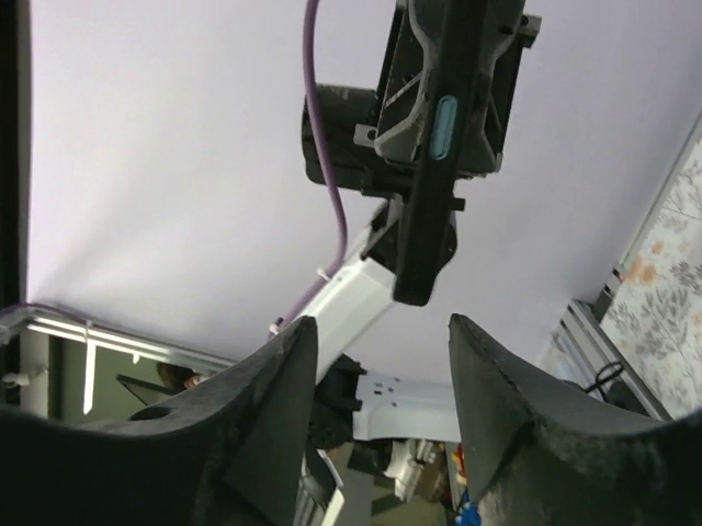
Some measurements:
Estimate the camera's range to the spot at (251, 400). Give it in millimeters.
83
Tell me the distance between the spot at (251, 400) and the spot at (529, 29). Give it in millimeters.
252
From where the camera stands, is the spot at (194, 305) or the spot at (383, 124) closer?
spot at (383, 124)
Determine the additional camera distance of the spot at (529, 29) over the spot at (495, 498). Give it in millimeters.
165
Work out how far the spot at (645, 408) is from the camera's viewpoint. Give it in millimeters.
524
camera to the spot at (659, 358) distance pls
Give it in millimeters.
532
Distance, the spot at (194, 305) to the spot at (659, 358) in millimeters?
719
